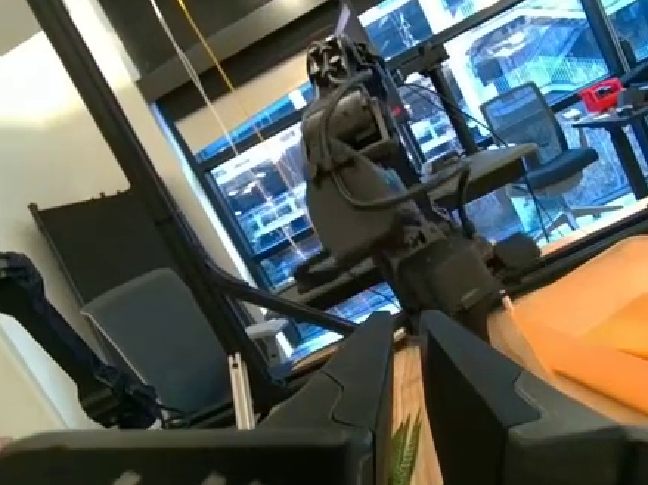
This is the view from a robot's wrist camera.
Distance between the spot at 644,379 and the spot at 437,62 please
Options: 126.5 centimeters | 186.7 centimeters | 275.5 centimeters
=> 126.5 centimeters
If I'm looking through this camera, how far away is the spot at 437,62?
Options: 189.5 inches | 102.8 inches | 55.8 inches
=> 55.8 inches
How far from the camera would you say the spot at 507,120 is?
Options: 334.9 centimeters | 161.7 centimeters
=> 334.9 centimeters
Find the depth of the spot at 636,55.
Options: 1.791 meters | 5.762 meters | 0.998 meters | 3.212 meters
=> 3.212 meters
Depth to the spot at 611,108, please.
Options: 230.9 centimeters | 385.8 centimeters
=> 230.9 centimeters
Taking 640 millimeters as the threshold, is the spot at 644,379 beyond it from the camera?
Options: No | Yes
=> No
